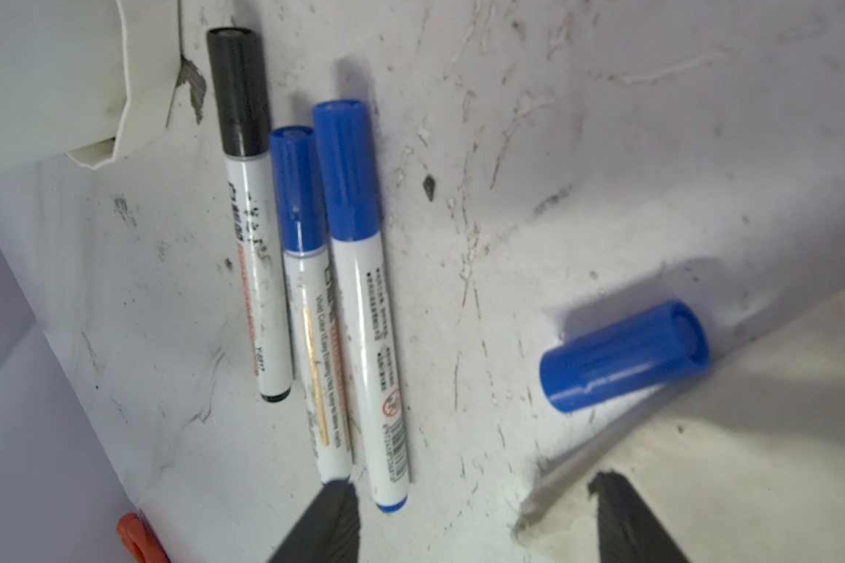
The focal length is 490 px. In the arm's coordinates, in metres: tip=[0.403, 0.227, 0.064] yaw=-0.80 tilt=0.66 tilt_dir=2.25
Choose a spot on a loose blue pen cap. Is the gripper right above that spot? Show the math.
Loose blue pen cap: at (624, 358)
Spot straight below the gripper: (542, 404)
Gap right in the image ≈ 0.016 m
Gap up in the image ≈ 0.019 m
Image right, in the arm's axes = (cos(yaw), sin(yaw)) = (cos(-0.80), sin(-0.80)) = (0.697, -0.717)
Image up, in the arm's axes = (-sin(yaw), cos(yaw)) = (0.717, 0.697)
Move = gap right × image right + gap up × image up = 0.016 × (0.697, -0.717) + 0.019 × (0.717, 0.697) = (0.025, 0.002) m
Target = tip + move = (0.403, 0.227) + (0.025, 0.002) = (0.428, 0.229) m
Length of the move = √(0.025² + 0.002²) = 0.025 m
Lined up (within 0.02 m)? 0.025 ≥ 0.02, so no
